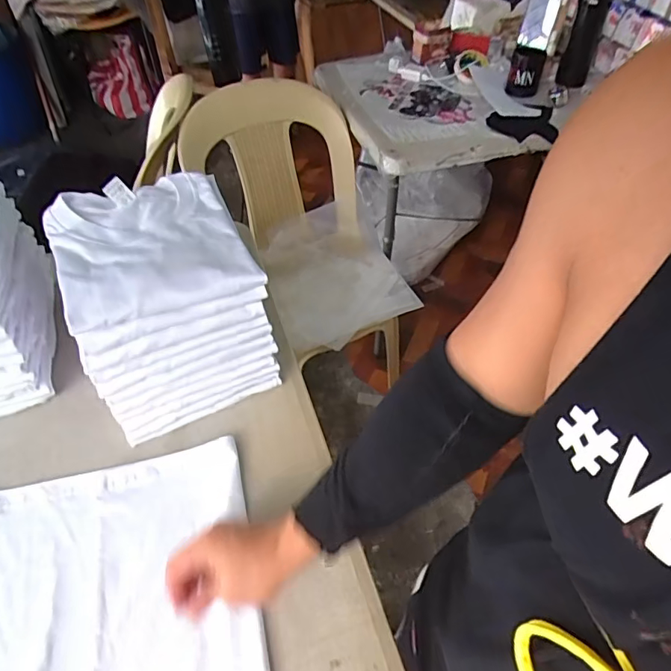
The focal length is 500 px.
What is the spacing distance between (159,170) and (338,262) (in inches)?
20.60

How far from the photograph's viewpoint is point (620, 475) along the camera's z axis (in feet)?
0.605

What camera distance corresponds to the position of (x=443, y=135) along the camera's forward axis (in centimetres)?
119.1

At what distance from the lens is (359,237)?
4.645 ft

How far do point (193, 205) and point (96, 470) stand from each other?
0.354 m

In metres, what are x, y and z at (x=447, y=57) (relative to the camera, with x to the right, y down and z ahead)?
(0.327, -0.809, 1.454)

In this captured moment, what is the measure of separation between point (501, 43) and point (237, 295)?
136.5cm

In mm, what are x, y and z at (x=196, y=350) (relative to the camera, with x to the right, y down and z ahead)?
(-161, 17, 579)

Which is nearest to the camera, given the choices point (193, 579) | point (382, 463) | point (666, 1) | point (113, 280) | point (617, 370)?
point (617, 370)

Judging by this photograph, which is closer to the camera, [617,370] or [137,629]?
[617,370]

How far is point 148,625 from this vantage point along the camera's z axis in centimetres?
48.7

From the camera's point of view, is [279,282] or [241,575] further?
[279,282]

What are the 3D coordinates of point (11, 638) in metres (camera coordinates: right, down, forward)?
(-0.315, 0.295, 0.487)

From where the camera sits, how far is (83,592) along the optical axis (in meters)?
0.509

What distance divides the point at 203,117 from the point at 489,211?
128.1 cm

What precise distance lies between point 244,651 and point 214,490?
17.0 centimetres

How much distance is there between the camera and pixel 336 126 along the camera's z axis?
1307 millimetres

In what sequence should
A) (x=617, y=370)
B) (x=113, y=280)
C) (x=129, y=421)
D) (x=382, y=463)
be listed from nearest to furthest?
(x=617, y=370), (x=382, y=463), (x=113, y=280), (x=129, y=421)

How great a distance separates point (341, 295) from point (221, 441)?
0.693 m

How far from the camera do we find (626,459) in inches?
7.15

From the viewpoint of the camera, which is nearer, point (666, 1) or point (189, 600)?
point (189, 600)

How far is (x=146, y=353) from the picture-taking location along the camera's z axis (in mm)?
551

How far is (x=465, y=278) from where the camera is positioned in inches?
81.24
